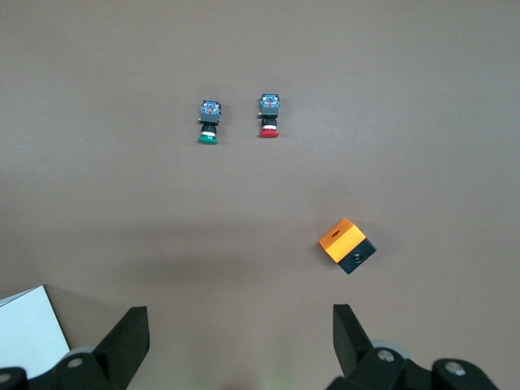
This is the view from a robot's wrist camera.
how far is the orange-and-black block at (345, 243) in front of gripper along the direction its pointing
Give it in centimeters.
40.3
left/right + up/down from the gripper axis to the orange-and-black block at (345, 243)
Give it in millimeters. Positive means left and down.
-167, 73
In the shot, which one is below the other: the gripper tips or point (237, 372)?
point (237, 372)
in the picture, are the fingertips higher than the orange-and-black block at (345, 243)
no
